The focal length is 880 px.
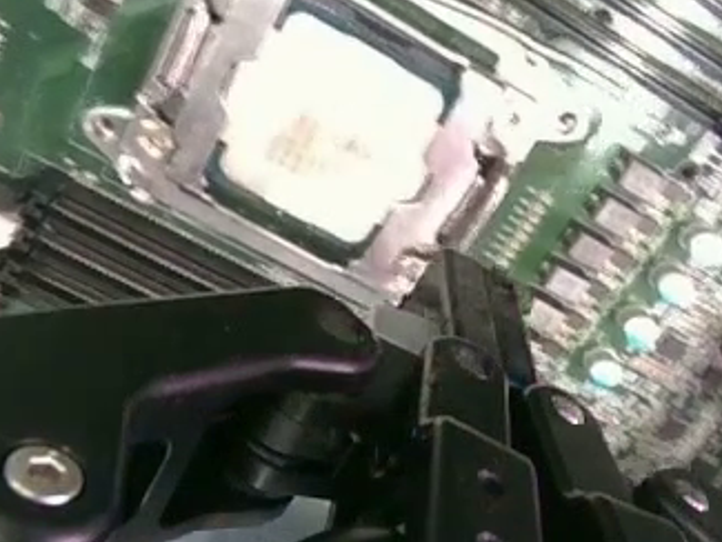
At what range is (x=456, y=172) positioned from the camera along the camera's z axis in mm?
210

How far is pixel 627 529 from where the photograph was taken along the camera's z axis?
0.093 m

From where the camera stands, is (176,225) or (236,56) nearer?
(236,56)

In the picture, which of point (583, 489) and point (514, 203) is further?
point (514, 203)

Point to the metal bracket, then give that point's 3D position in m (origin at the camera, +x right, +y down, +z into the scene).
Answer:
(196, 87), at (-0.037, -0.041, 0.207)

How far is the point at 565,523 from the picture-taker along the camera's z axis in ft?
0.331

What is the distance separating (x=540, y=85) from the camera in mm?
205

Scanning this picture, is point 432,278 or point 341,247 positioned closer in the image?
point 432,278

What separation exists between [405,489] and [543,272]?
14.1cm

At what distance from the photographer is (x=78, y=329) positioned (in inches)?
3.48

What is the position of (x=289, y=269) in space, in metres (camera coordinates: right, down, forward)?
(-0.018, 0.000, 0.231)

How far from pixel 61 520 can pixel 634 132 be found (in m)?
0.176

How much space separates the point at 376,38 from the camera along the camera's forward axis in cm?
19.9

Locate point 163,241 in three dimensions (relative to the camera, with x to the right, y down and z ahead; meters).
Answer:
(-0.051, -0.007, 0.230)

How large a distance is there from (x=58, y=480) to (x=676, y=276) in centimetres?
17.9

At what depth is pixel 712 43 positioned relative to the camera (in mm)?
197

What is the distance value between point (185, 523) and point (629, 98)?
0.151m

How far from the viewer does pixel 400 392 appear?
0.379ft
